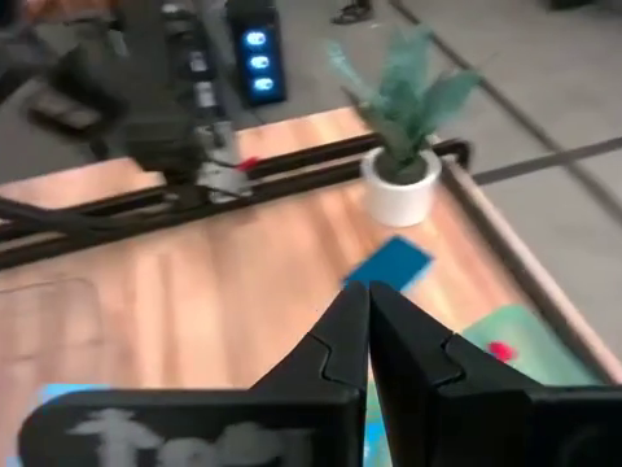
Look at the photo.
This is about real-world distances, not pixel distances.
the spot at column 219, row 232 distance from the spot at column 569, row 123: 207.6 centimeters
the spot at column 261, row 192 vs the spot at column 612, row 135 closest: The spot at column 261, row 192
the spot at column 233, row 235 depth value: 59.5 centimeters
lens-to-spot at column 136, row 248 distance: 59.4 centimeters
